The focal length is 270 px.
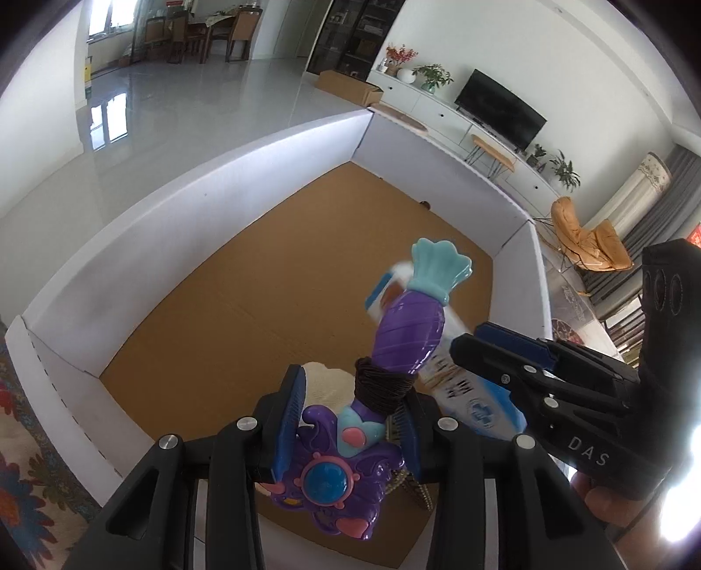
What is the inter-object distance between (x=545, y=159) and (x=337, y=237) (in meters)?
3.17

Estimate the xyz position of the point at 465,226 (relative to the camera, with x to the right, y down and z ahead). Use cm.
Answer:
(18.0, -11.6, 36.2)

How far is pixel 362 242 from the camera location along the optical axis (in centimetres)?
29.3

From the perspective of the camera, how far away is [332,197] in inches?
12.46

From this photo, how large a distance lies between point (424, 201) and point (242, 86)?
277.5 cm

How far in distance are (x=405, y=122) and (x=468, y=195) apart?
245.5 cm

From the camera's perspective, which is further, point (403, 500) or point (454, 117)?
point (454, 117)

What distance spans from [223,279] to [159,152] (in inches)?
60.59

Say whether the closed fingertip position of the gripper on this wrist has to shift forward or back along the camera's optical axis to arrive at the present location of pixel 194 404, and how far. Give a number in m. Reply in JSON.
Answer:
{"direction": "forward", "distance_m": 0.028}

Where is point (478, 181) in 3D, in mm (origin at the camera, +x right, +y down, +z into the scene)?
(184, -168, 310)

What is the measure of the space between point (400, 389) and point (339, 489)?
0.144 feet

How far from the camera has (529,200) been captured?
2257mm

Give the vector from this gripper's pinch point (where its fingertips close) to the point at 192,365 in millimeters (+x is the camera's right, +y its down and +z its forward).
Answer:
(-110, 10, 41)

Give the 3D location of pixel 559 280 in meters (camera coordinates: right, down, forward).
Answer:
(0.506, -0.055, 0.484)

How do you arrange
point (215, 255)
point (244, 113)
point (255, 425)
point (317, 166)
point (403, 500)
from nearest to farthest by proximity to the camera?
point (255, 425) → point (403, 500) → point (215, 255) → point (317, 166) → point (244, 113)

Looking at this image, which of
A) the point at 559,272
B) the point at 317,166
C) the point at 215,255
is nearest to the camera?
the point at 215,255

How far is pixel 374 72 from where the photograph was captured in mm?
2115

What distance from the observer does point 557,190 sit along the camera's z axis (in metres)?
2.11

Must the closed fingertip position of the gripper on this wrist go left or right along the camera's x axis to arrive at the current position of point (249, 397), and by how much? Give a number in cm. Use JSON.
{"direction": "left", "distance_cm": 6.7}

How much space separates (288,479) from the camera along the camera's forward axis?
0.09 meters

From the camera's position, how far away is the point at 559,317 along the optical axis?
398 millimetres

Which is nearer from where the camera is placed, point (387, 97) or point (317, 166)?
point (317, 166)

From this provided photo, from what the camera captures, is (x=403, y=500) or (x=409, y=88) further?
(x=409, y=88)

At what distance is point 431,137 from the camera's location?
237.5cm

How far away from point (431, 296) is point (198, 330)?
6.76 inches

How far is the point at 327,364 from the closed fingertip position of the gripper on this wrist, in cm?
7.9

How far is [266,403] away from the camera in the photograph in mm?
90
